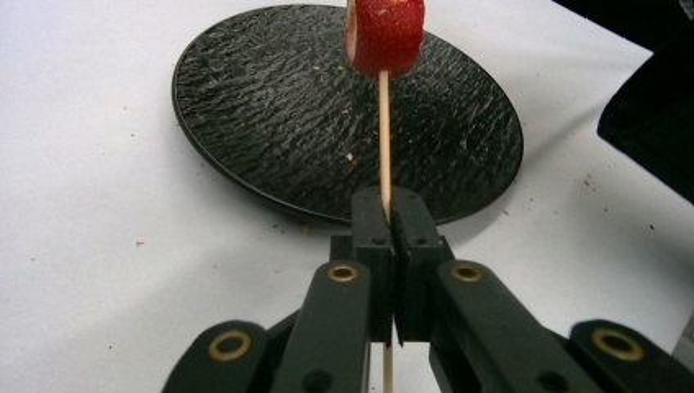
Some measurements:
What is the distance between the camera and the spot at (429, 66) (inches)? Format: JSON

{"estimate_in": 10.3}

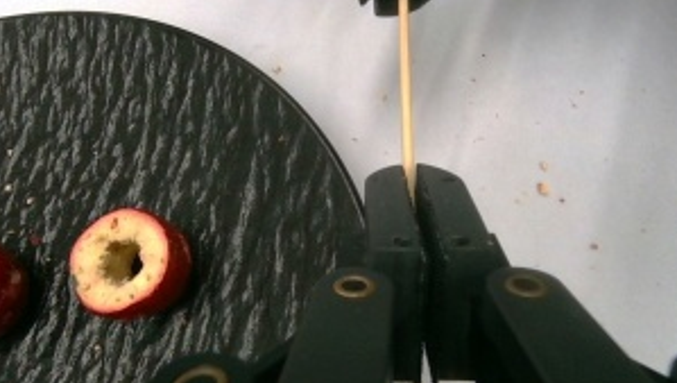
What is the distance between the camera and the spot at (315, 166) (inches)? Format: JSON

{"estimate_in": 5.5}

